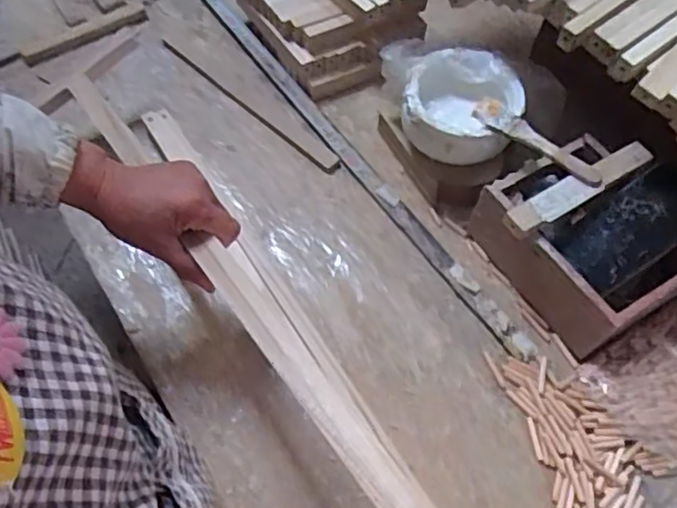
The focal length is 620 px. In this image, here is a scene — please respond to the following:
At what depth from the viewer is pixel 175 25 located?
0.86m

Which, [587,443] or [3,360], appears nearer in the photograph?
[3,360]

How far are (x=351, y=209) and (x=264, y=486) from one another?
1.045 ft

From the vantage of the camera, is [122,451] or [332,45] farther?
[332,45]

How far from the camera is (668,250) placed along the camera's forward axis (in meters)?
0.60

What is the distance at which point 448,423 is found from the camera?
60.6 centimetres

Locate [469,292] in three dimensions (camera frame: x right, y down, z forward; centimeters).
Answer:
(13.9, 4.1, 67.4)

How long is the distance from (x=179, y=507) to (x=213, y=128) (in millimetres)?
505

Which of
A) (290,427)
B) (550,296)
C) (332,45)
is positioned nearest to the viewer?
(290,427)

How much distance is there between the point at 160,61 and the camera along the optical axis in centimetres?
83.4

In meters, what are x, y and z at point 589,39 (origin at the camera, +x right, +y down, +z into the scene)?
(0.249, -0.213, 0.637)

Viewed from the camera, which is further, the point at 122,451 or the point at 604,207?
the point at 604,207

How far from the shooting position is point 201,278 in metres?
0.52

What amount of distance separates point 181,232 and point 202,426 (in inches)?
7.86

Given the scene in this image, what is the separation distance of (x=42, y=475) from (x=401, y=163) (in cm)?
56.6

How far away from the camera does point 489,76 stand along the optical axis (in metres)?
0.70

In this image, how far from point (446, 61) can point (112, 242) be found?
0.42 meters

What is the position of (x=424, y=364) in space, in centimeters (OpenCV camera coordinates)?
(8.7, 11.2, 63.5)

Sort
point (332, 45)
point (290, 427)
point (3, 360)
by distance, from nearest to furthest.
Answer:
point (3, 360)
point (290, 427)
point (332, 45)

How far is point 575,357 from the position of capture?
2.103 ft

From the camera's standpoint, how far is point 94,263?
67.7 centimetres

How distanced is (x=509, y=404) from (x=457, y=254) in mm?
172

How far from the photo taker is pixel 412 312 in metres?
0.67
